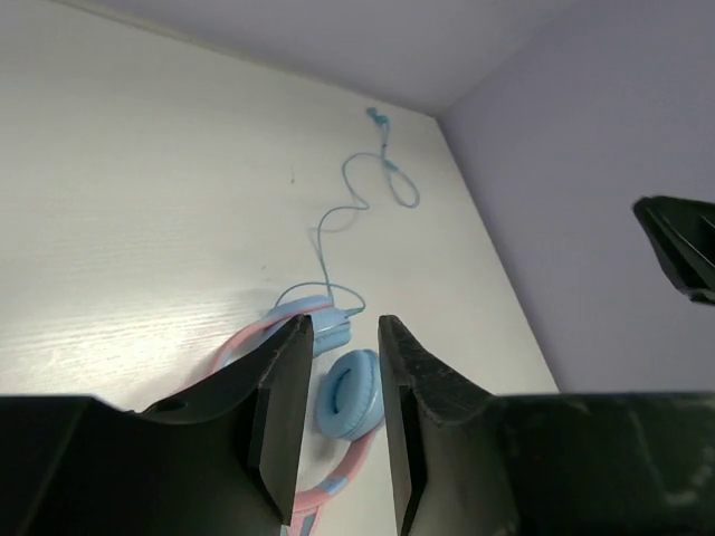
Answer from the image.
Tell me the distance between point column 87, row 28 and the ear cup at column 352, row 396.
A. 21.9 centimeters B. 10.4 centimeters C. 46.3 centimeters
C
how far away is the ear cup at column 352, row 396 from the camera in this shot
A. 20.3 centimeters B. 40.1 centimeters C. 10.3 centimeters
B
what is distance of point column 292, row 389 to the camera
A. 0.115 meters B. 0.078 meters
A
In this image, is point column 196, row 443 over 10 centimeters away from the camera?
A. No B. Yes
A
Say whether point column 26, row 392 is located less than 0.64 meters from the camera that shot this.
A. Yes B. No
A
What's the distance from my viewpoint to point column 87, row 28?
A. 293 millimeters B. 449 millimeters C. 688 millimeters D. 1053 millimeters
B
